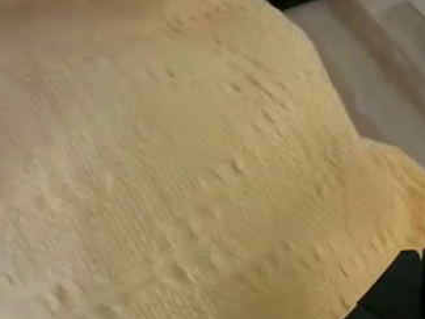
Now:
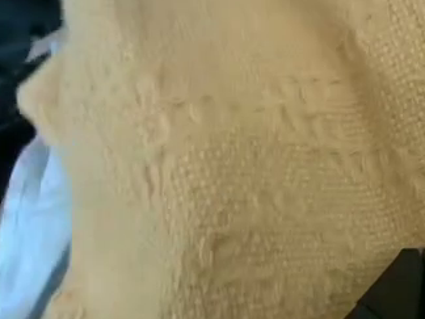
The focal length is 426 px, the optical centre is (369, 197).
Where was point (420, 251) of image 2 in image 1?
on the gripper
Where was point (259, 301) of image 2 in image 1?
out of view
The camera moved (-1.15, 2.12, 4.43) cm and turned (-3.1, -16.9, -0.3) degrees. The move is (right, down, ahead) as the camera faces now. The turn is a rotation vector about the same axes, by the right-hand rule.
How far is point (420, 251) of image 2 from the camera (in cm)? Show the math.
In image 1: it moves with the camera, so can't triangulate
Depth ≈ 10.3 cm
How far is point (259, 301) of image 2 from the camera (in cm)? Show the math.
In image 1: out of view, so can't triangulate
Depth ≈ 11.1 cm
